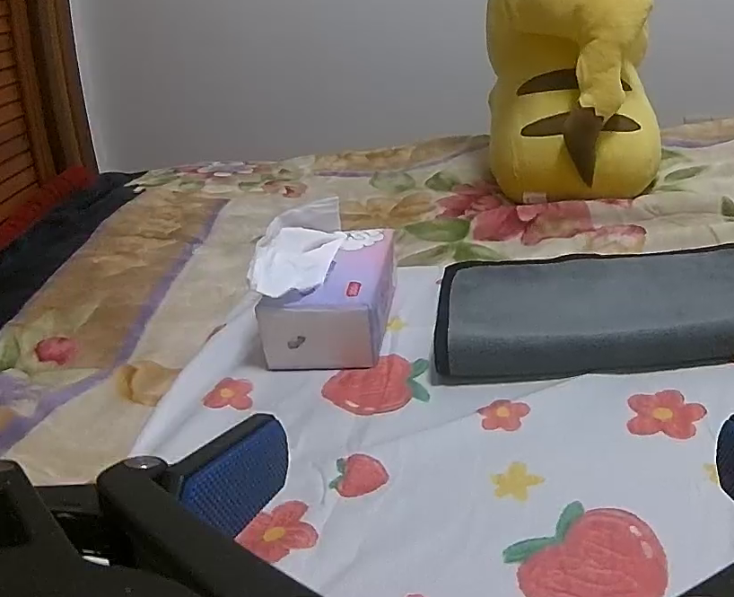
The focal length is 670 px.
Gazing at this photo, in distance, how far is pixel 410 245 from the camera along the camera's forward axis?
2.525 feet

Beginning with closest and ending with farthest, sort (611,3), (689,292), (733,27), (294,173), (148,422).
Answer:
(148,422), (689,292), (611,3), (294,173), (733,27)

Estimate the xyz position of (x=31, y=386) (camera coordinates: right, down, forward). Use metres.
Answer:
(-0.296, 0.077, 0.528)

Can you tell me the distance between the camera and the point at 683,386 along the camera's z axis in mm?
421

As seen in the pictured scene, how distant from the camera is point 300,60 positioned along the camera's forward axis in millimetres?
1773

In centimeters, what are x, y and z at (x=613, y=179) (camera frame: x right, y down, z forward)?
(30.5, -14.9, 78.4)

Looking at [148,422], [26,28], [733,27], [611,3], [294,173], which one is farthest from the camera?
[733,27]

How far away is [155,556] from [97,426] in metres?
0.46

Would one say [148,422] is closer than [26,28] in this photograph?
Yes

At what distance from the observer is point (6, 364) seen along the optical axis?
1.813ft

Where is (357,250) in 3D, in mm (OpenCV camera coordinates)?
(-8, -39, 561)

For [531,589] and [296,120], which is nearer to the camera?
[531,589]

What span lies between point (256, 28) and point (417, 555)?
66.83 inches

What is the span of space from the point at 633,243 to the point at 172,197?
64.9 cm

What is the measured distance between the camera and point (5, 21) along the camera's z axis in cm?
80.6

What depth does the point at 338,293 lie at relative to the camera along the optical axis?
0.50m

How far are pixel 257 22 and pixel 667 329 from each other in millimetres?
1601

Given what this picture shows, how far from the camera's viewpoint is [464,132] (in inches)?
71.03

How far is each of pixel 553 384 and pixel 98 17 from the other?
1.86 meters

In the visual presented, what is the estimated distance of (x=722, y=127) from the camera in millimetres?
996

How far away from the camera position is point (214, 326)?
63.2cm

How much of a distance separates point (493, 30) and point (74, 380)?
673 millimetres

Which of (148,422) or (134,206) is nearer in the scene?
(148,422)
